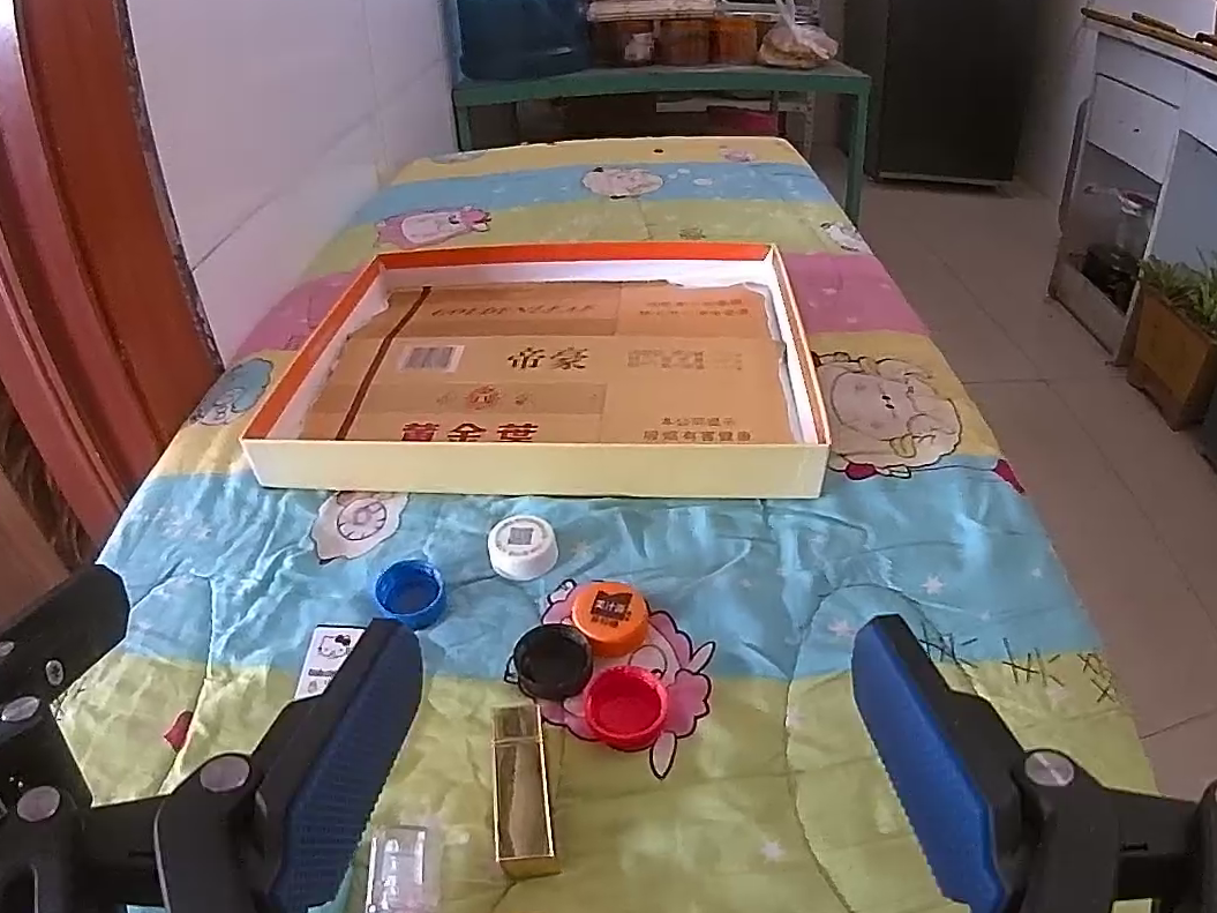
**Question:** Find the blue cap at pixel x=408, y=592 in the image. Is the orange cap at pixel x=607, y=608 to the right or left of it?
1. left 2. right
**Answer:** 2

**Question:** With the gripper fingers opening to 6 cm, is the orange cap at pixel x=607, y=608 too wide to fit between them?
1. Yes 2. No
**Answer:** 2

